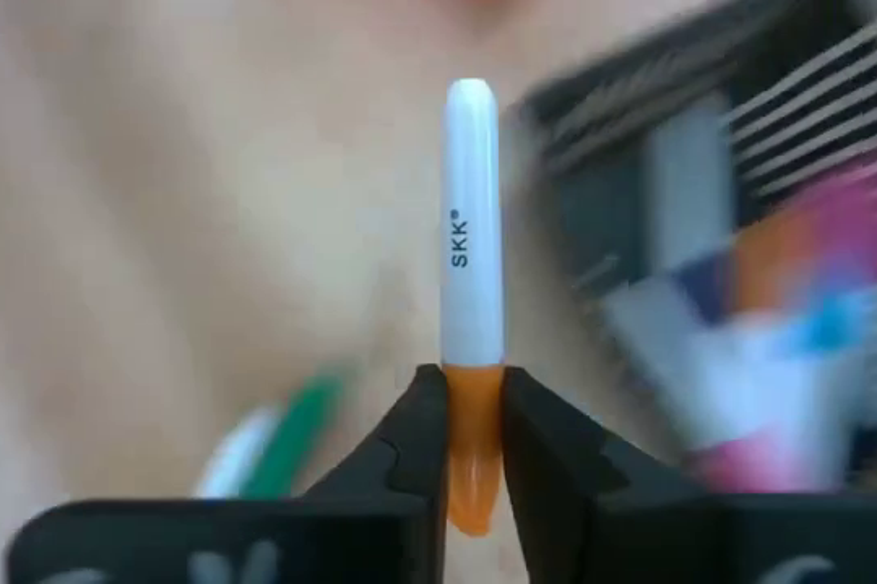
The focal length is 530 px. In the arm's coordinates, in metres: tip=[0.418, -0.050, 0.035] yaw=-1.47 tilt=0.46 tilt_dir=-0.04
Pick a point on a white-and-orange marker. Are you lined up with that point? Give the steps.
White-and-orange marker: at (468, 284)
Where the gripper would land: (474, 385)
Offset right in the image ≈ -0.003 m
Offset up in the image ≈ 0.019 m
Image right, in the arm's axes = (cos(yaw), sin(yaw)) = (cos(-1.47), sin(-1.47)) = (0.101, -0.995)
Image up, in the arm's axes = (-sin(yaw), cos(yaw)) = (0.995, 0.101)
Move = offset right × image right + offset up × image up = -0.003 × (0.101, -0.995) + 0.019 × (0.995, 0.101) = (0.019, 0.005) m
Goal = tip + move = (0.418, -0.050) + (0.019, 0.005) = (0.437, -0.045) m
Distance to move = √(0.019² + 0.005²) = 0.01965 m
Lined up (within 0.02 m)? 0.01965 < 0.02, so yes
